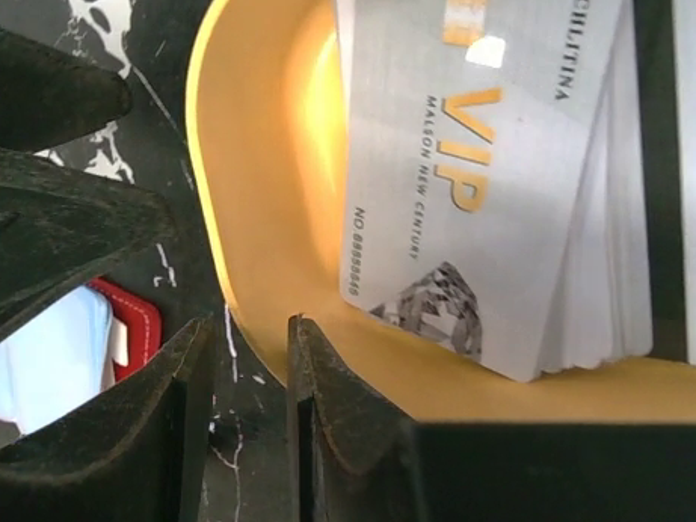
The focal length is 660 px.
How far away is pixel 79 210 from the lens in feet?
0.43

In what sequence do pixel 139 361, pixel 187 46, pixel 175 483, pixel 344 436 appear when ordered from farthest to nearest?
pixel 139 361, pixel 187 46, pixel 175 483, pixel 344 436

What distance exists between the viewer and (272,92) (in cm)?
15.6

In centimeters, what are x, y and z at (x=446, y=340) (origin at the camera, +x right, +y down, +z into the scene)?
(2.2, 1.9, 15.7)

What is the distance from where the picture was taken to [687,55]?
0.12 metres

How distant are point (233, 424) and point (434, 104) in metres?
0.14

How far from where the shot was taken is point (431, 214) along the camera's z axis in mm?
148

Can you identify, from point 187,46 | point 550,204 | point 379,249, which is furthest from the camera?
point 187,46

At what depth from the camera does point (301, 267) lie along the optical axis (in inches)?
6.66

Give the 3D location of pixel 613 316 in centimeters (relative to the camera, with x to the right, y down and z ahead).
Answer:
(5.3, 1.1, 13.7)

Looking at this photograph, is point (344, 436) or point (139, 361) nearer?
point (344, 436)

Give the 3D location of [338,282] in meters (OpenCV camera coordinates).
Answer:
(-0.003, 0.006, 0.170)

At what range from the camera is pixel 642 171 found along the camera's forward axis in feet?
0.41

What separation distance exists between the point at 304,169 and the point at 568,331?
7.3cm

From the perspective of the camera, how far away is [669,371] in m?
0.14

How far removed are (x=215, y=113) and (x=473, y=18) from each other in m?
0.06

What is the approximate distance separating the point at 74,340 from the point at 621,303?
194mm

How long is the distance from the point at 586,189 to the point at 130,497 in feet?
0.32

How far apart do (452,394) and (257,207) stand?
2.44 inches

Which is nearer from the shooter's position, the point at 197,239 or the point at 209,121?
the point at 209,121

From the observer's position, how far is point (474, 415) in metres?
0.14

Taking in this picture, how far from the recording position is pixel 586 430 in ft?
0.12

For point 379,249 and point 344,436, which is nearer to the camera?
point 344,436
